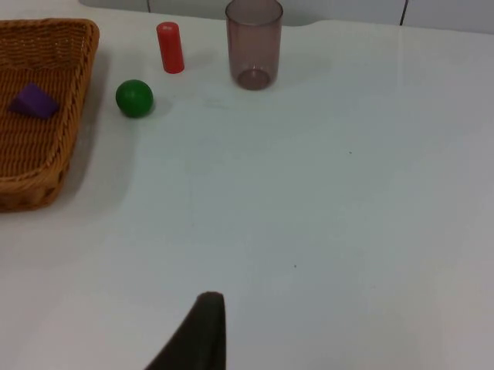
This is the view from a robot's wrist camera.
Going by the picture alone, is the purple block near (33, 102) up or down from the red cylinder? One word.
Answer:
Down.
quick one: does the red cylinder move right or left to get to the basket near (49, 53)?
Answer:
Left.
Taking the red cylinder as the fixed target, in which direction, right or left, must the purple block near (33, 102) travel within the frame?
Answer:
Right.
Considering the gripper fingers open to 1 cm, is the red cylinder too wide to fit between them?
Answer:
Yes.
